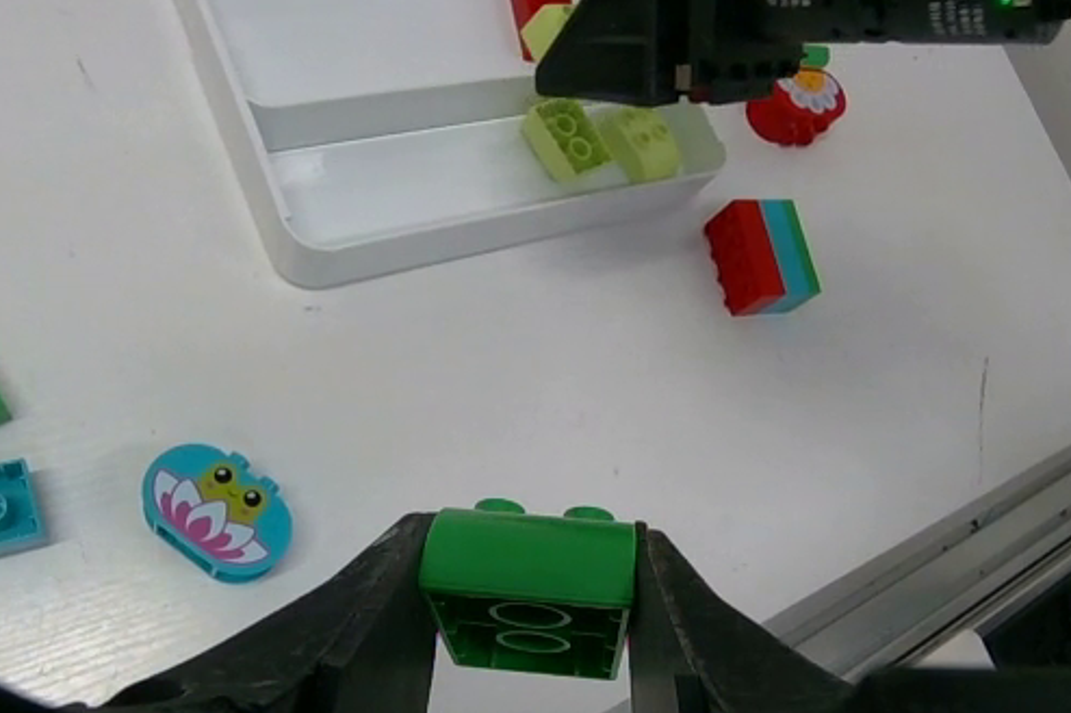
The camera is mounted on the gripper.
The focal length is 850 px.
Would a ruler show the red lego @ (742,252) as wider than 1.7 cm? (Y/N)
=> Y
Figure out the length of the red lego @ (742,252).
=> 6.8 cm
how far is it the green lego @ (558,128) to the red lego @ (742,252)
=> 13.0 cm
